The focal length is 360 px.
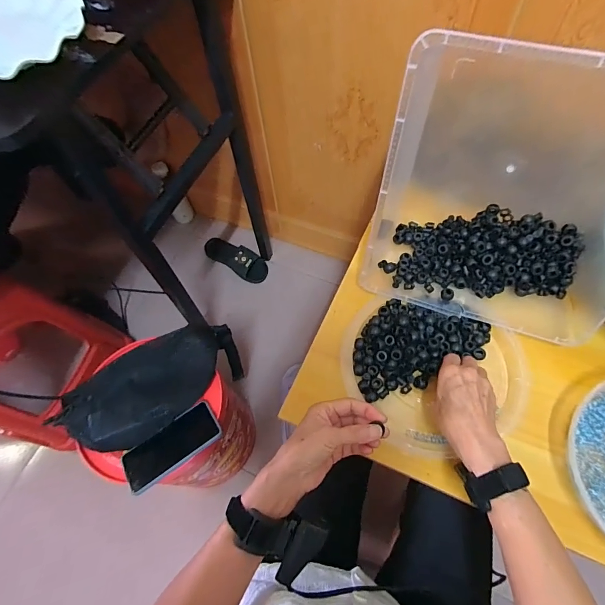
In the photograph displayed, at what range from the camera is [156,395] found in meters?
0.616

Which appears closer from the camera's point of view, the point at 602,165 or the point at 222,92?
the point at 602,165

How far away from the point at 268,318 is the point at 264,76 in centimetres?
61.9

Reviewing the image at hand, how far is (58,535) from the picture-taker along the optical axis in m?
1.106

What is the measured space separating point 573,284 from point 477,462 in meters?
0.307

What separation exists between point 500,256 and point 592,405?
0.221m

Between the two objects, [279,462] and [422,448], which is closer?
[279,462]

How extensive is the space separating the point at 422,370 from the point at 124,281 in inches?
40.27

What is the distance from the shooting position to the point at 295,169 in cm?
93.9

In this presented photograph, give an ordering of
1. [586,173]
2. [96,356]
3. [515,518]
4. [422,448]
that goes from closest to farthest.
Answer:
[515,518], [422,448], [586,173], [96,356]

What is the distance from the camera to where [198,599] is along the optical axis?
30.1cm

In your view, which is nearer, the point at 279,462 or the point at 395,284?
the point at 279,462

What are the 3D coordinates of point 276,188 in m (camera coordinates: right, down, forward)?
(-0.071, -0.312, 1.027)

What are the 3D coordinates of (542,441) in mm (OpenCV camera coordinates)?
(298, 174, 431)

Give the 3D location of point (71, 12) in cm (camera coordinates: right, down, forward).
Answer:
(-26.9, -33.6, 45.0)

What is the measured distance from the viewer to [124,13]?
0.579 metres

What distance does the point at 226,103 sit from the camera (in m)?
0.739

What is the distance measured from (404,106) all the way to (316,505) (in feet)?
1.636

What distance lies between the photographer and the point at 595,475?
40.0cm

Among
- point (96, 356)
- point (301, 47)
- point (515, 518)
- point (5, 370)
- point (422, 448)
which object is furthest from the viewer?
point (5, 370)

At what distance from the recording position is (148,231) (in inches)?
25.51

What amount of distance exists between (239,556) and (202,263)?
97.4 centimetres

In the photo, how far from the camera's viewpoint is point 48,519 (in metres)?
1.074
